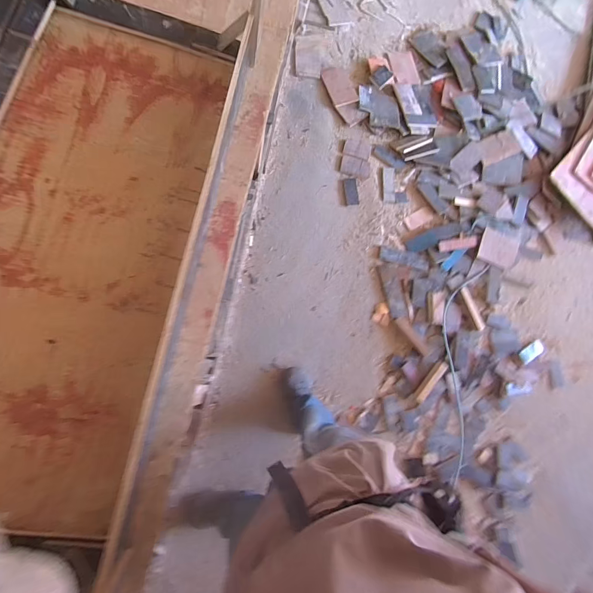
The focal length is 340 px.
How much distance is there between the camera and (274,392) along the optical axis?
1486 mm

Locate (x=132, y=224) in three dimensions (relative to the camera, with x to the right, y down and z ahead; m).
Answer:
(-0.408, -0.179, 0.858)

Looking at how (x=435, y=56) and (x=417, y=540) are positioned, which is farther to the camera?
(x=435, y=56)

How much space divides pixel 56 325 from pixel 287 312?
3.050ft

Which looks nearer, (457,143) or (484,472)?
(484,472)

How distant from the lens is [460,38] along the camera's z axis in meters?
2.017

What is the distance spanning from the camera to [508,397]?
1658mm

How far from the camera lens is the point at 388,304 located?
1.642m

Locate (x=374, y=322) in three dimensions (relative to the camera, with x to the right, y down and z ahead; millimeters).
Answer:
(370, 121, 1625)

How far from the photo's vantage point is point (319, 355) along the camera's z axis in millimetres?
1553

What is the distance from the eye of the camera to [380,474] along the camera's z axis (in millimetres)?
513

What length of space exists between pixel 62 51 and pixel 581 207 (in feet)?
7.906

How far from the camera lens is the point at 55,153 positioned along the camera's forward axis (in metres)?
0.847

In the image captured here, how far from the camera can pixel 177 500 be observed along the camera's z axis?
49.68 inches

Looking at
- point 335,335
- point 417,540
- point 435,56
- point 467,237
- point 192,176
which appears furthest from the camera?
point 435,56

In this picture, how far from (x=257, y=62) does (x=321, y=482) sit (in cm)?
109.1

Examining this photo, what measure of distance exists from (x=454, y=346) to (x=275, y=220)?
1.036 meters

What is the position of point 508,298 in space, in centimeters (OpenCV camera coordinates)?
(110.5, 1.2, 179.5)

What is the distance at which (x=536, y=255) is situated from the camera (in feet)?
6.135

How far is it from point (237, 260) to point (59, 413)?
0.868 m

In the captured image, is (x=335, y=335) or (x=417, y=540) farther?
(x=335, y=335)

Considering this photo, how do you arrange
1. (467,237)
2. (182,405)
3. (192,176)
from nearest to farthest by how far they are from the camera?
(182,405) < (192,176) < (467,237)

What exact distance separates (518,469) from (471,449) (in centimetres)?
20.5
